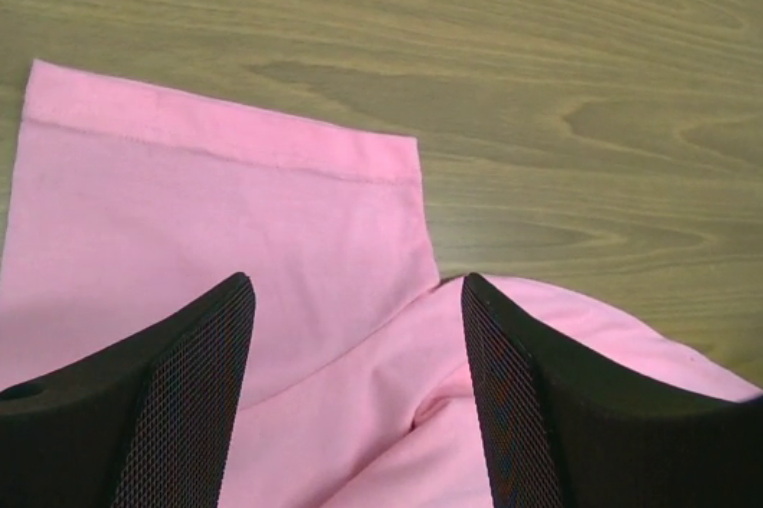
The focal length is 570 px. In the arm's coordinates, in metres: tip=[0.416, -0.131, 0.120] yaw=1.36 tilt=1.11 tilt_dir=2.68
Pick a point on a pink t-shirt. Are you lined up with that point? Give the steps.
Pink t-shirt: at (154, 190)
Going straight down, the gripper lands at: (254, 291)
Error right in the image ≈ -0.043 m
Error up in the image ≈ 0.040 m
Image right, in the arm's axes = (cos(yaw), sin(yaw)) = (cos(1.36), sin(1.36)) = (0.209, 0.978)
Image up, in the arm's axes = (-sin(yaw), cos(yaw)) = (-0.978, 0.209)
Move = error right × image right + error up × image up = -0.043 × (0.209, 0.978) + 0.040 × (-0.978, 0.209) = (-0.048, -0.034) m
Goal = tip + move = (0.416, -0.131) + (-0.048, -0.034) = (0.368, -0.165) m
Length of the move = √((-0.048)² + (-0.034)²) = 0.059 m
Lined up (within 0.02 m)? 0.059 ≥ 0.02, so no
